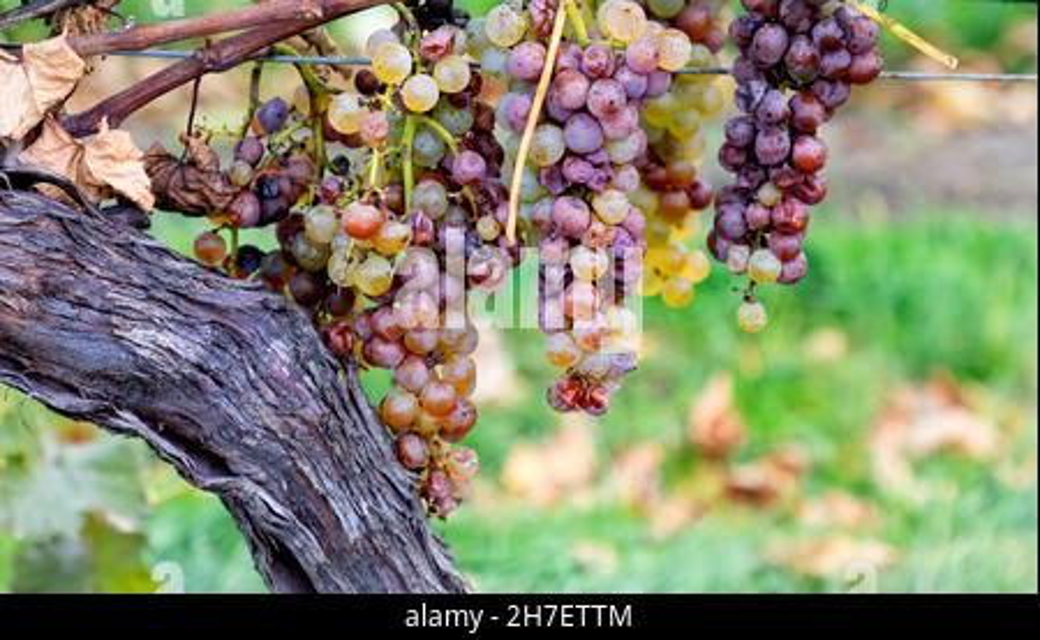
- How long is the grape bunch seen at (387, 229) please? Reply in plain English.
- Measured along its longest side, the grape bunch seen at (387, 229) is about 18.9 centimetres.
